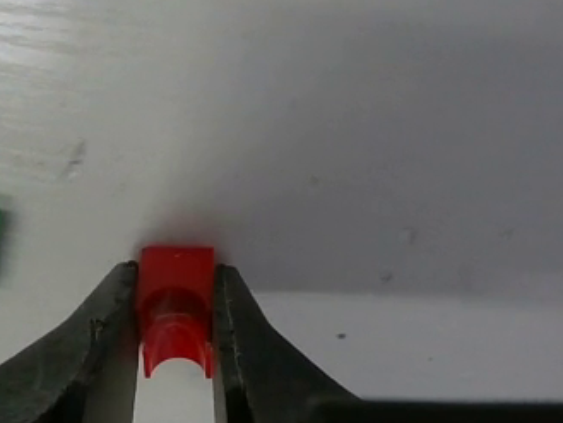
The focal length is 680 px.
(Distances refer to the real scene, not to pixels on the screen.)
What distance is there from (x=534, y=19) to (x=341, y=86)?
0.113 feet

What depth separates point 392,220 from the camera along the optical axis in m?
0.144

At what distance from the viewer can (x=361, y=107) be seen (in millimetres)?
129

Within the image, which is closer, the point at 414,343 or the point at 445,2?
the point at 445,2

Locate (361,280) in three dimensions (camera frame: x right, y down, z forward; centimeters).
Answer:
(1.8, 1.5, 15.4)

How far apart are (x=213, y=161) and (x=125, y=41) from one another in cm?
3.0

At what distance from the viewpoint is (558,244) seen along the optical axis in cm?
14.9

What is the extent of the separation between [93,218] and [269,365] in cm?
6.7

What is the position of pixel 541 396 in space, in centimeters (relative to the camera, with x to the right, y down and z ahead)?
(6.5, 4.6, 17.8)

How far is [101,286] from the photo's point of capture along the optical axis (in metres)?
0.122

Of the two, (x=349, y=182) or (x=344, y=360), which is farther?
(x=344, y=360)

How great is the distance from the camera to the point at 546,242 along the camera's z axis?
5.86 inches

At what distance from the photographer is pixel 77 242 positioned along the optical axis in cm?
14.5

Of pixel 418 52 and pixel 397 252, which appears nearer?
pixel 418 52

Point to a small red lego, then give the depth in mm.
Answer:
[177, 266], 137 mm

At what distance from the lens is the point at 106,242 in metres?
0.146

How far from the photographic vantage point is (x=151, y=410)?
0.081m

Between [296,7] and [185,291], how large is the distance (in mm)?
54
